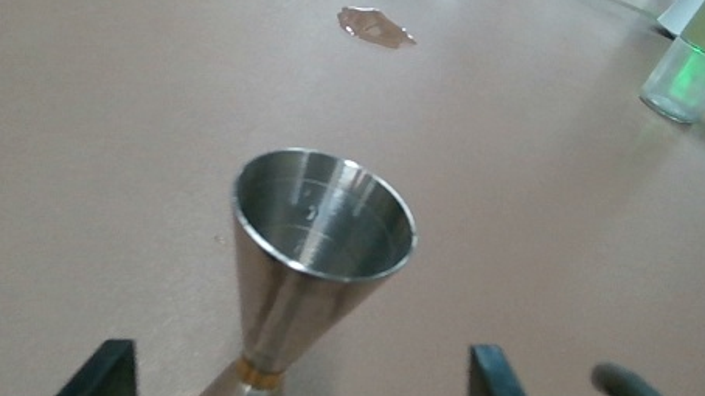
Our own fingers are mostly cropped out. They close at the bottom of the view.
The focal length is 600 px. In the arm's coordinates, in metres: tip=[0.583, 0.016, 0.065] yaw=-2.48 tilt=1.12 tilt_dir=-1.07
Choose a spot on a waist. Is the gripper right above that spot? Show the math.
Waist: pixel (256, 370)
Spot straight below the gripper: (302, 377)
Error right in the image ≈ -0.011 m
Error up in the image ≈ 0.010 m
Image right, in the arm's axes = (cos(yaw), sin(yaw)) = (cos(-2.48), sin(-2.48)) = (-0.789, -0.614)
Image up, in the arm's axes = (-sin(yaw), cos(yaw)) = (0.614, -0.789)
Move = error right × image right + error up × image up = -0.011 × (-0.789, -0.614) + 0.010 × (0.614, -0.789) = (0.015, -0.001) m
New position = tip + move = (0.583, 0.016) + (0.015, -0.001) = (0.598, 0.015) m
Distance to move = √(0.015² + (-0.001)²) = 0.015 m
Lined up (within 0.02 m)? 0.015 < 0.02, so yes
